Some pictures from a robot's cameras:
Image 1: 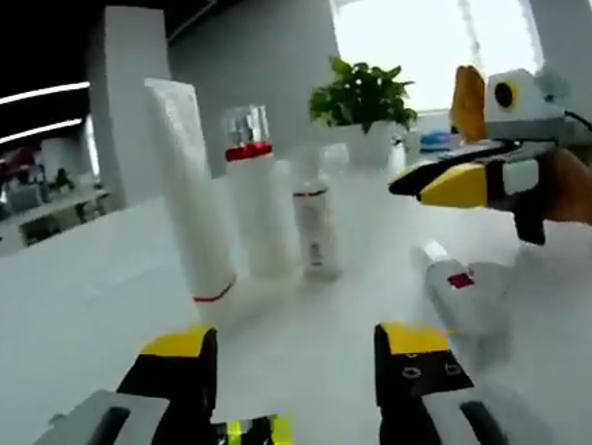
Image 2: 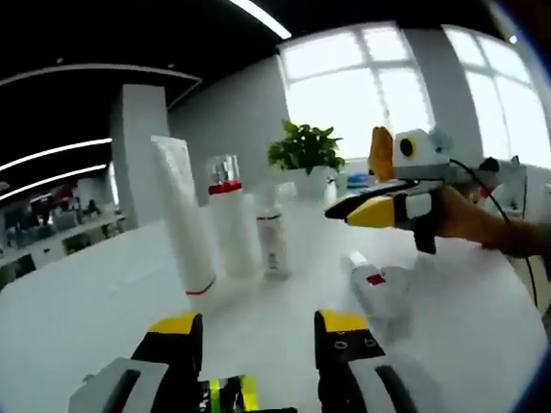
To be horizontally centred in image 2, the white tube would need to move right.
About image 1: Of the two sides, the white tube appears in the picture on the left.
